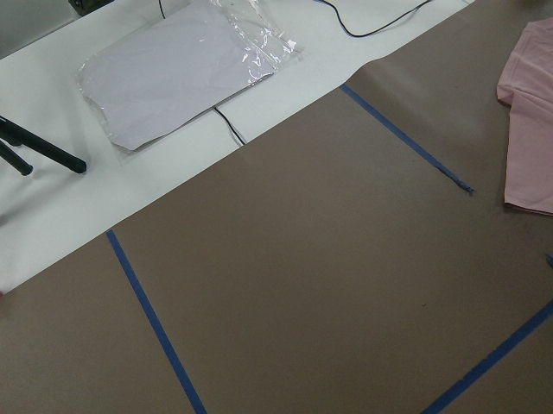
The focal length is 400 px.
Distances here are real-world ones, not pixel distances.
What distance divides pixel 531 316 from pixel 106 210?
63.2cm

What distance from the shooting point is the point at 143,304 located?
0.488 meters

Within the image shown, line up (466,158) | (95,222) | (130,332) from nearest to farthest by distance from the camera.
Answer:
1. (130,332)
2. (466,158)
3. (95,222)

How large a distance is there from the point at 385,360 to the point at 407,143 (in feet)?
0.943

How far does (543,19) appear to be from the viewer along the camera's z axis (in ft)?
2.071

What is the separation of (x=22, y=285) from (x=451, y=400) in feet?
1.731

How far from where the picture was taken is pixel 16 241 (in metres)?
0.684

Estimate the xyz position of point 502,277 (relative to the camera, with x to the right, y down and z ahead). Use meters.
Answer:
(0.251, 0.076, 0.446)

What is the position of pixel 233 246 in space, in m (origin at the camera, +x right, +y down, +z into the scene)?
(-0.055, 0.047, 0.510)

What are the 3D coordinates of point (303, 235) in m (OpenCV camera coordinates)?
(0.034, 0.032, 0.505)

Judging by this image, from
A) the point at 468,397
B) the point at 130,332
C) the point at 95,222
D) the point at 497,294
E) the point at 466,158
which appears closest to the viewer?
the point at 468,397

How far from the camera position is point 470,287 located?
445mm

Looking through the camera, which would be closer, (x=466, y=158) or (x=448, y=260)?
(x=448, y=260)

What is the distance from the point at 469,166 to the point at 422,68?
187 mm

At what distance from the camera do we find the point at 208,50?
0.846m

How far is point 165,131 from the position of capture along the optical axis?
0.757 metres

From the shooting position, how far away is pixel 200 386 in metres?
0.433

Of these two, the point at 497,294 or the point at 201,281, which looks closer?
the point at 497,294

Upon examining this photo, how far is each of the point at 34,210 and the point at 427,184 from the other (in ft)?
2.143

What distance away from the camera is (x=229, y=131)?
74.3 cm

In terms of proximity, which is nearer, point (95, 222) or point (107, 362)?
point (107, 362)

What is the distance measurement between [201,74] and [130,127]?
178 mm

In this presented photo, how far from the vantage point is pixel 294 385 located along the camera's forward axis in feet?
1.379
